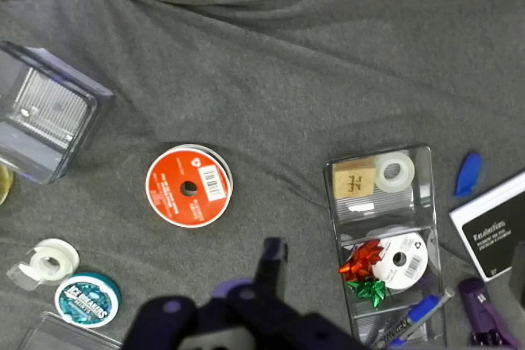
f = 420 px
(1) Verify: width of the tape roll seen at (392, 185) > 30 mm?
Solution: Yes
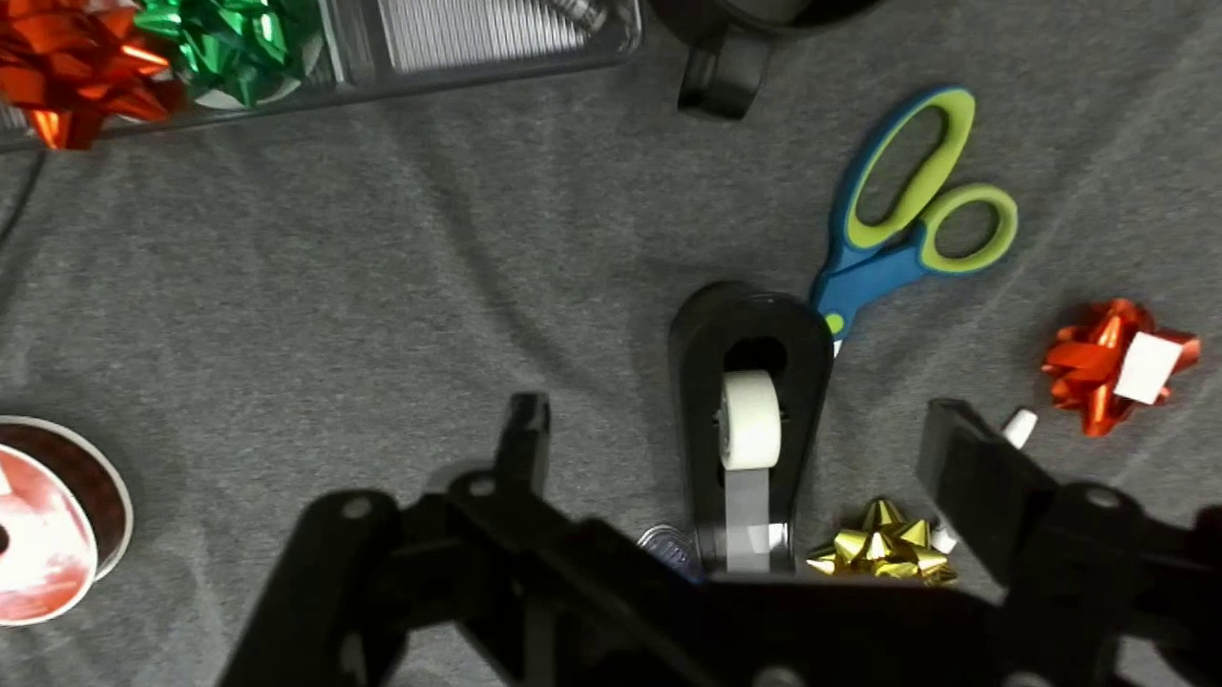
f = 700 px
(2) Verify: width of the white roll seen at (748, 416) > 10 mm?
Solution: Yes
